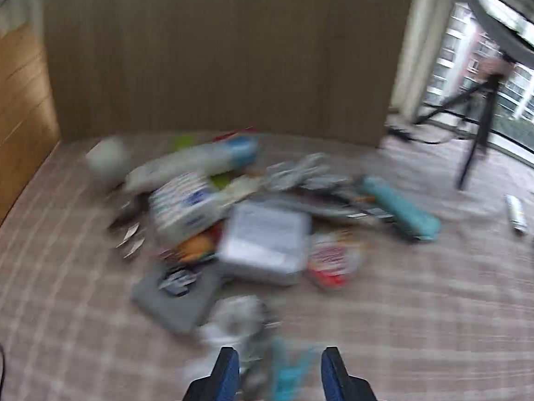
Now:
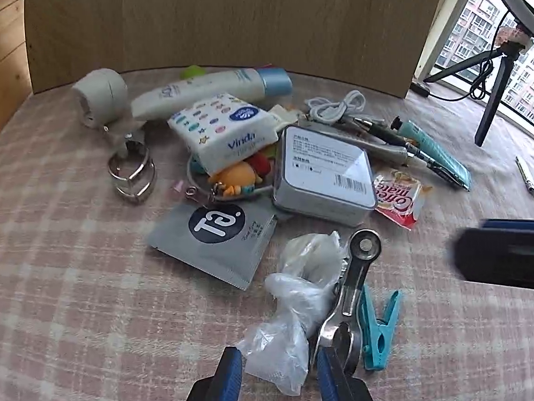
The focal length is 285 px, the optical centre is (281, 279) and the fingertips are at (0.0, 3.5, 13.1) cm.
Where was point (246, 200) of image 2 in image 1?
[204, 263]
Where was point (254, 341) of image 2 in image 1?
[196, 370]
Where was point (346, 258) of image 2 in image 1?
[256, 317]
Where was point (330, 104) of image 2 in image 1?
[289, 170]
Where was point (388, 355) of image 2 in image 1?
[292, 394]
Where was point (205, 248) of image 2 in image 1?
[169, 300]
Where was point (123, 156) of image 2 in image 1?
[122, 221]
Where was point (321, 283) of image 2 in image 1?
[238, 334]
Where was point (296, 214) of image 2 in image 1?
[236, 277]
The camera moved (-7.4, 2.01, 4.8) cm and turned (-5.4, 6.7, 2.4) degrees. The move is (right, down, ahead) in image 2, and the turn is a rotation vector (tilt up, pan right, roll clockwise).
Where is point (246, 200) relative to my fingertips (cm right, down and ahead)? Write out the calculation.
Match in image 1: (204, 263)
Lens distortion: small
With the camera's turn undone = (204, 263) rotated by (5.4, -6.7, -2.4) degrees = (165, 239)
Parallax in x = 165 - 246 = -81 px
Pixels from centre = 165 - 281 = -116 px
Depth = (focal length × move right - pixels from centre × move ahead) / parallax = (285 × (-7.4) - (-116) × 4.8) / (-81) = (-2109 - (-556.8)) / (-81) = -1552.2 / (-81) = 19.2 cm
Right of the camera = (x - centre x) × depth / focal length = (246 - 281) × 19.2 / 285 = -2.4 cm
Down from the camera = (y - centre y) × depth / focal length = (200 - 279) × 19.2 / 285 = -5.3 cm
From the fingertips = (right, down, depth) - fingertips = (-2.4, -5.3, 19.2) - (0.0, 3.5, 13.1) = (-2.4, -8.8, 6.1) cm
Between the fingers? no
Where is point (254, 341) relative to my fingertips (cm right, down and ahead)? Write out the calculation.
Match in image 1: (196, 370)
Lens distortion: too large to triangulate
Depth ≈ 14.0 cm
Right of the camera = (x - centre x) × depth / focal length = (254 - 281) × 14.0 / 285 = -1.3 cm
Down from the camera = (y - centre y) × depth / focal length = (341 - 279) × 14.0 / 285 = 3.0 cm
From the fingertips = (right, down, depth) - fingertips = (-1.3, 3.0, 14.0) - (0.0, 3.5, 13.1) = (-1.3, -0.5, 0.9) cm
Between the fingers? maybe
